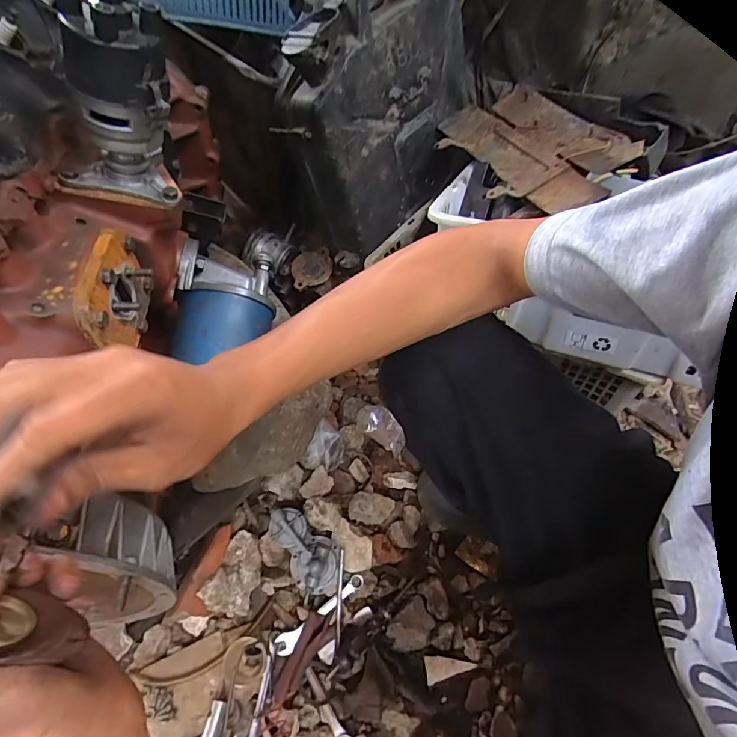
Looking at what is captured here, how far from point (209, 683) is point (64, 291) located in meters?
0.523

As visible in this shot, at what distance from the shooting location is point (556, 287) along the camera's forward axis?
0.308 m

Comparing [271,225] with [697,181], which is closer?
[697,181]

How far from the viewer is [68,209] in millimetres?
409

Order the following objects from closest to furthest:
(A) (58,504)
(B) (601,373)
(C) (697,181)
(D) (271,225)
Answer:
(A) (58,504)
(C) (697,181)
(B) (601,373)
(D) (271,225)

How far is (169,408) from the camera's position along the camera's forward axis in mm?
220

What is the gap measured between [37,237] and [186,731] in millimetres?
587

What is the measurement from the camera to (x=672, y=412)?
728 millimetres

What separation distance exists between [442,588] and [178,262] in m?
0.558

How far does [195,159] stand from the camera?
2.104ft

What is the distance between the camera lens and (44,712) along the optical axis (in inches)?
6.01

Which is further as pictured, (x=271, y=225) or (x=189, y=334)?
(x=271, y=225)

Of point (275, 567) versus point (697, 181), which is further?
point (275, 567)

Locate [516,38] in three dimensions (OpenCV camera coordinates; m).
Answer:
(0.236, -0.527, 0.724)

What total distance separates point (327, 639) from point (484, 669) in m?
0.210

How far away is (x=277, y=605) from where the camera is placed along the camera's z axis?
648 mm

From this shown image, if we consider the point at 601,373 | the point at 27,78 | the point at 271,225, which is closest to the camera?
the point at 27,78

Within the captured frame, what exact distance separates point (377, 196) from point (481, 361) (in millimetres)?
441

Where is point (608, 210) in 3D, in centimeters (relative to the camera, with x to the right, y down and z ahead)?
(15.0, -9.9, 28.4)

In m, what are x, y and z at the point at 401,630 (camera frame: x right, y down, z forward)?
(0.044, 0.355, 0.613)

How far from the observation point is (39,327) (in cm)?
35.0

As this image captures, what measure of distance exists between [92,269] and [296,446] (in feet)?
1.029

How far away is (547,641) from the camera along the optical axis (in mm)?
465
